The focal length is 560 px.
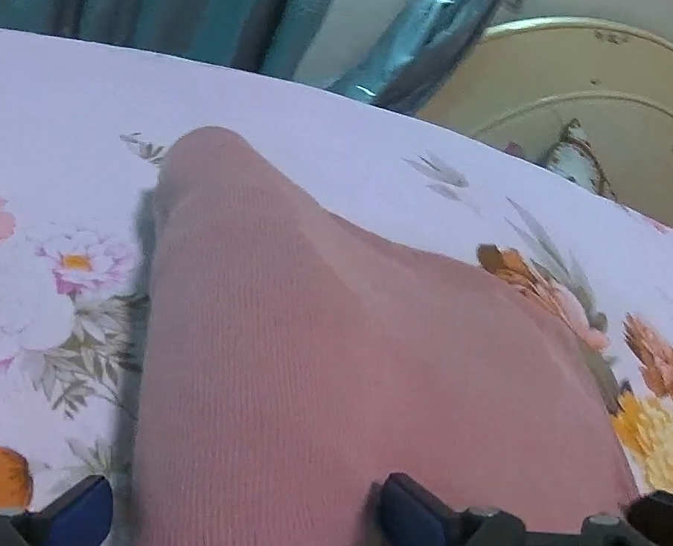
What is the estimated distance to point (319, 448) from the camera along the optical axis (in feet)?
0.44

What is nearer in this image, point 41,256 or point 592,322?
point 41,256

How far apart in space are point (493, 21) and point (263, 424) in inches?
54.36

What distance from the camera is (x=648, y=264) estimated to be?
1.852 ft

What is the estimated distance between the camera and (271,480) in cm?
12.3

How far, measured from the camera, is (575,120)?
4.674ft

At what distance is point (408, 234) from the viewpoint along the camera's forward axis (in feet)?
1.15

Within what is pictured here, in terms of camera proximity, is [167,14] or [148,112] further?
[167,14]

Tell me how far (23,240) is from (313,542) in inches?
7.05

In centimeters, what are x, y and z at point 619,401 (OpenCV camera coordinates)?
(19.5, 7.9, 33.3)

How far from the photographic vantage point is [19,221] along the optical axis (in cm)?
22.0

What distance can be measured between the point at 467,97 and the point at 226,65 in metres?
0.61

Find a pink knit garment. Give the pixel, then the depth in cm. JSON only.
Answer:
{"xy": [300, 372], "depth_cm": 14.8}

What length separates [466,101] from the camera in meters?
1.35

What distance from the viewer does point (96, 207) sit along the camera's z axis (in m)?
0.25

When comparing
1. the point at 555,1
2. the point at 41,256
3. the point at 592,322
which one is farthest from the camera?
the point at 555,1

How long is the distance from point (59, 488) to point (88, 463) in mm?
13

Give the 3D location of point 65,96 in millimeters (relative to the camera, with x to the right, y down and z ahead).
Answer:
(-170, -120, 315)
